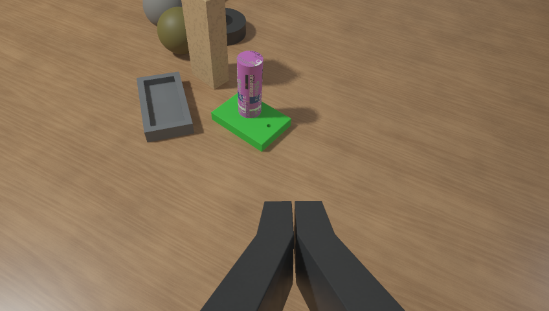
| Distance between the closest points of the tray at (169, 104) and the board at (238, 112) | 2.2 centimetres |
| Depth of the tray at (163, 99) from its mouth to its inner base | 0.8 centimetres |
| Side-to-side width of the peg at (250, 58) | 2.5 centimetres |
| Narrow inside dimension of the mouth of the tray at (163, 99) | 3.5 centimetres |
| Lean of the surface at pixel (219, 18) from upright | 0 degrees |
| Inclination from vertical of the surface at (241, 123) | 90 degrees |
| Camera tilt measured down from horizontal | 51 degrees |
